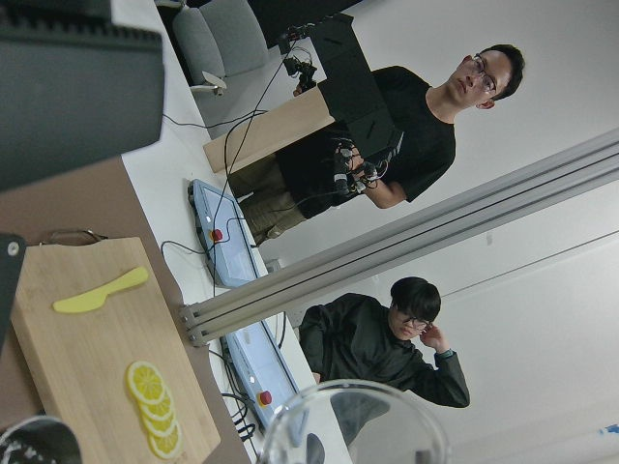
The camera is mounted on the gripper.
Query: Okay, point (379,362) versus point (489,302): which one's closer to the camera? Reply in plain English.
Result: Point (379,362) is nearer the lens.
Query: which one is more distant point (492,362) or point (15,437)
Reply in plain English.
Result: Point (492,362) is deeper.
Query: depth of point (557,389)
Give it in meters. Reply in plain English.
Result: Somewhere near 2.46 metres.
Query: Point (59,395) or point (291,213), farther from camera? Reply in plain English.
Result: That would be point (291,213).
Query: how far away is point (489,302) from point (59,395)
Give it in meters. Reply in plain English.
Result: About 2.40 metres, straight-line.
